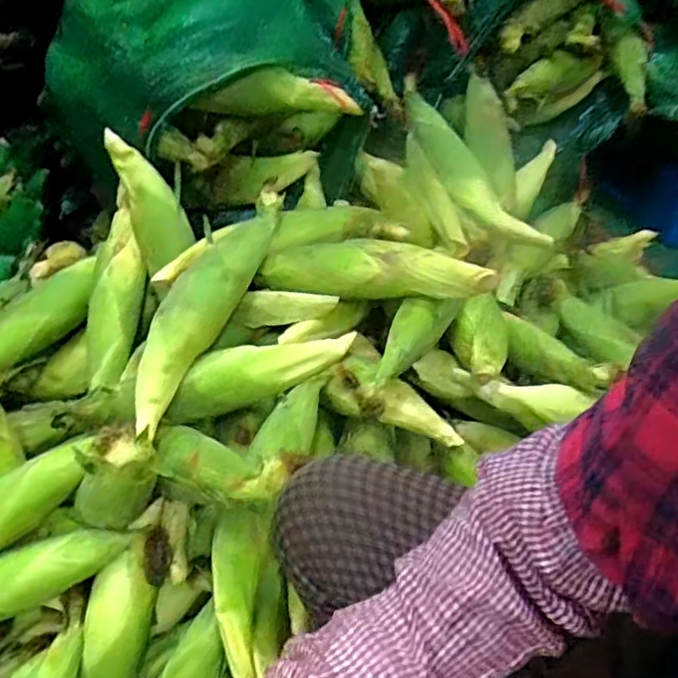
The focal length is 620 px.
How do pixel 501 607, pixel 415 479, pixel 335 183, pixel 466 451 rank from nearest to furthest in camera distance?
pixel 501 607 < pixel 415 479 < pixel 466 451 < pixel 335 183

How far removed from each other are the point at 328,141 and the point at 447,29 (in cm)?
25.4

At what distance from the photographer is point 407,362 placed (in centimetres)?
71.7

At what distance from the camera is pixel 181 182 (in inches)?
34.87

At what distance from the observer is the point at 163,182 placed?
2.825ft

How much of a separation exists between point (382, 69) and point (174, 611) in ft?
2.70

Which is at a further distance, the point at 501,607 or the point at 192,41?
the point at 192,41

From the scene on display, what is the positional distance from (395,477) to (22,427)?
548 millimetres

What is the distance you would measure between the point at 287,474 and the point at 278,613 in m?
0.20

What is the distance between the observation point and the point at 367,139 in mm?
1021

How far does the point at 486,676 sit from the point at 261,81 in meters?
0.71

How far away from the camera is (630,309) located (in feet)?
3.43

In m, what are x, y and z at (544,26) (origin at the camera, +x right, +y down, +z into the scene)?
(0.346, -0.525, 1.039)

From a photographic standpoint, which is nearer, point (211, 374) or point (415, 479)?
point (415, 479)

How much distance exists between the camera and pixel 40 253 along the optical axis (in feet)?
3.17

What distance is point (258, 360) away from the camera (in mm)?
718

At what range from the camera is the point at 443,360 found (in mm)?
854

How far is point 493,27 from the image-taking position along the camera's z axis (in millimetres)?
1007

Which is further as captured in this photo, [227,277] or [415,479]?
[227,277]

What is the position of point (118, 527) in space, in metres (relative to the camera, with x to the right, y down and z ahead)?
(-0.244, 0.209, 0.682)

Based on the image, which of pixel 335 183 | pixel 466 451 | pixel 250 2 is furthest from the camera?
pixel 335 183

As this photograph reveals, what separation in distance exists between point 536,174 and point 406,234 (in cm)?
42.4

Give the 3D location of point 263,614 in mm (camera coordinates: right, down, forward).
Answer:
(-82, 302, 677)
